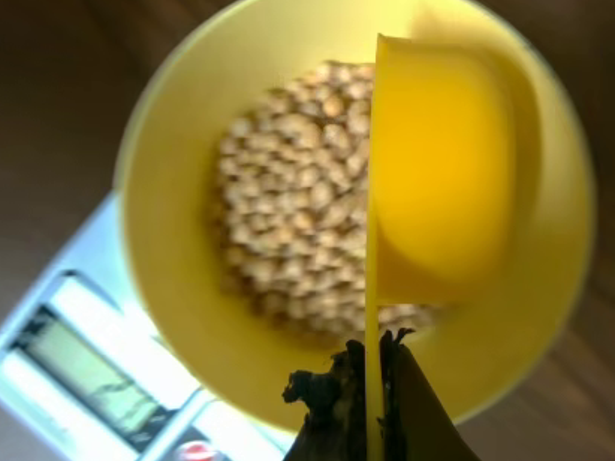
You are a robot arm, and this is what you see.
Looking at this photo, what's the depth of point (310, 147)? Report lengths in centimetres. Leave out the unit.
15.3
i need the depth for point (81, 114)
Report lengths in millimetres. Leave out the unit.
211
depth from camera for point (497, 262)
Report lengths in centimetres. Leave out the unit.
9.8
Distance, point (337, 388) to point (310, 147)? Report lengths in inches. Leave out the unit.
3.5
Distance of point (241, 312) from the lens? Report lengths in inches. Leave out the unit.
6.0
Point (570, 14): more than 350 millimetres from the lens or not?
no
